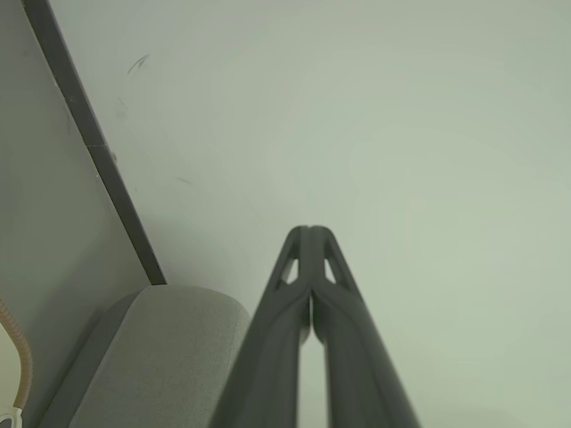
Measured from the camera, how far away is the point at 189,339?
2.523 feet

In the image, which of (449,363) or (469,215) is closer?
(469,215)

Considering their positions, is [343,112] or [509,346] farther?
[509,346]

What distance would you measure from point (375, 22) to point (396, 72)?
0.099 meters

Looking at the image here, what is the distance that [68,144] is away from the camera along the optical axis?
794 millimetres

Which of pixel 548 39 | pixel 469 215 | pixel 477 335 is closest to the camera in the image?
pixel 548 39

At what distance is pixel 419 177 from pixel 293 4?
432 millimetres

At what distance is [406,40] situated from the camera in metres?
0.646

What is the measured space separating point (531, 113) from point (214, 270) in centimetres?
82.4

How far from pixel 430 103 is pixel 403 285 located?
471mm

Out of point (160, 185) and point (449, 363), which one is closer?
point (160, 185)

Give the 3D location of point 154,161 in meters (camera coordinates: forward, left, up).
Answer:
(0.821, 0.289, 0.117)

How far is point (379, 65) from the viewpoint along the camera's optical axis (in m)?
0.672

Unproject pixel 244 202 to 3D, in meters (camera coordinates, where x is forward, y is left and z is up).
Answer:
(0.851, 0.094, 0.028)

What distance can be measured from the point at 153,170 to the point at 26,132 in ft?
0.781

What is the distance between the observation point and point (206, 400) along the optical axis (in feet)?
2.116

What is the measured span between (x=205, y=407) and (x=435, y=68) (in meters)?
0.750

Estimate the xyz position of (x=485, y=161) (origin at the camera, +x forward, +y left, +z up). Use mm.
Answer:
(740, -433, 114)

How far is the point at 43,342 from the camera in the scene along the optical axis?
0.711m

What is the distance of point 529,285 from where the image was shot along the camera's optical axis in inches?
34.84

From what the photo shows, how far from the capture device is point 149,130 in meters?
0.786

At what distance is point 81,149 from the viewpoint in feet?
2.712

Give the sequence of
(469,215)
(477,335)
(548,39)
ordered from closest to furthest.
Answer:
(548,39)
(469,215)
(477,335)
